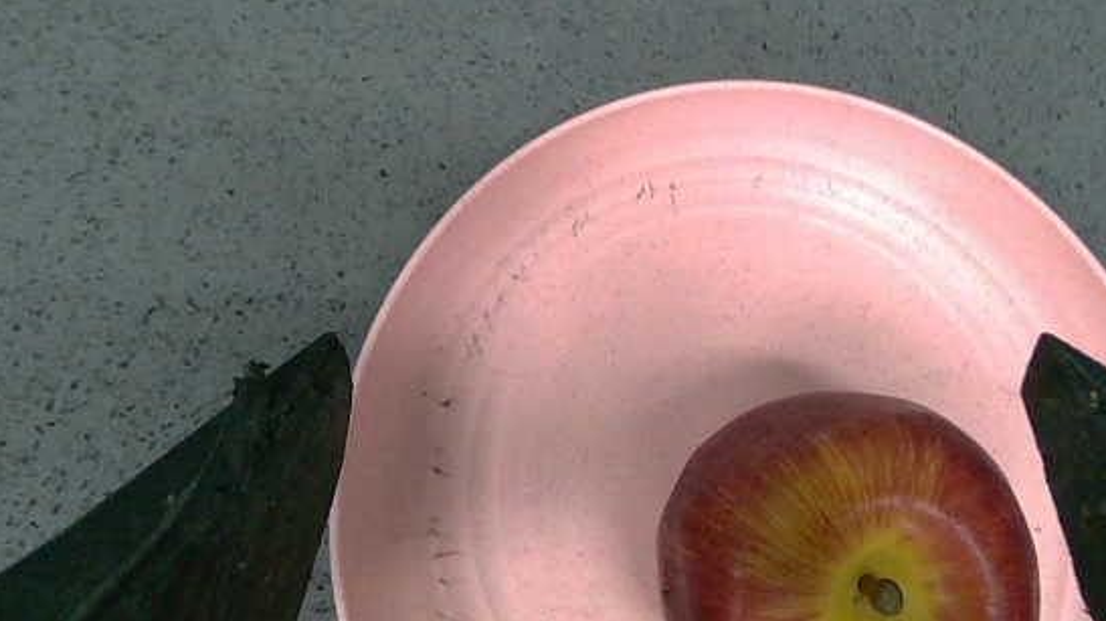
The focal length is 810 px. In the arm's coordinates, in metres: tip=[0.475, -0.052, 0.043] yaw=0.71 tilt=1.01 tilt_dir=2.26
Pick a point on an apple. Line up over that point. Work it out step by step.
Apple: at (844, 539)
Where the gripper would land: (614, 512)
Offset right in the picture ≈ 0.040 m
Offset up in the picture ≈ -0.013 m
Picture right, in the arm's axes = (cos(yaw), sin(yaw)) = (cos(0.71), sin(0.71)) = (0.758, 0.652)
Picture up, in the arm's axes = (-sin(yaw), cos(yaw)) = (-0.652, 0.758)
Move = offset right * picture right + offset up * picture up = 0.040 * (0.758, 0.652) + (-0.013) * (-0.652, 0.758) = (0.039, 0.016) m
New position = tip + move = (0.475, -0.052) + (0.039, 0.016) = (0.514, -0.036) m
Distance to move = sqrt(0.039^2 + 0.016^2) = 0.042 m
Lined up already (within 0.02 m)? 0.042 >= 0.02, so no
